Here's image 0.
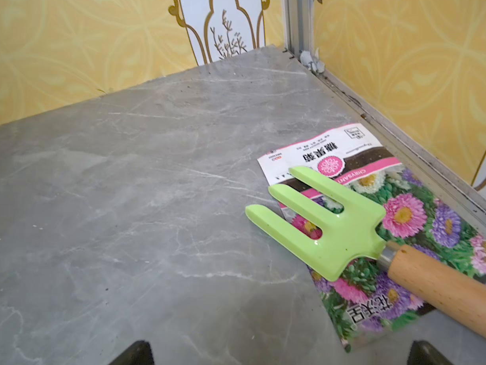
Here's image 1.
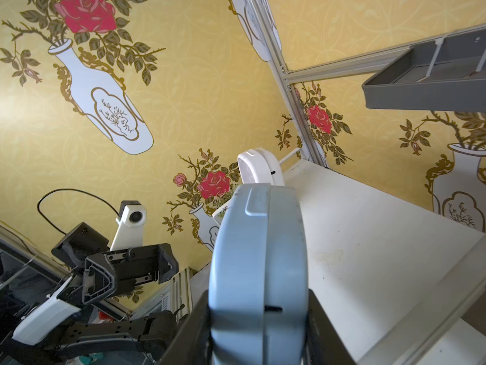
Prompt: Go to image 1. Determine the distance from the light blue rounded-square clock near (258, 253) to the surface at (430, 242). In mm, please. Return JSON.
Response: {"answer_mm": 201}

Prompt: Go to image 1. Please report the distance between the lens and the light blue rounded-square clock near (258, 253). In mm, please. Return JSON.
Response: {"answer_mm": 77}

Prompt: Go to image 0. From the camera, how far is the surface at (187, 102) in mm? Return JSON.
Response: {"answer_mm": 376}

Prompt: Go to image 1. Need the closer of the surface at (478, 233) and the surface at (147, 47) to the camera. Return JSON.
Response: {"answer": "surface at (478, 233)"}

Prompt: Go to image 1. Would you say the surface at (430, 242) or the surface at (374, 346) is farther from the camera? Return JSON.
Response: {"answer": "surface at (430, 242)"}

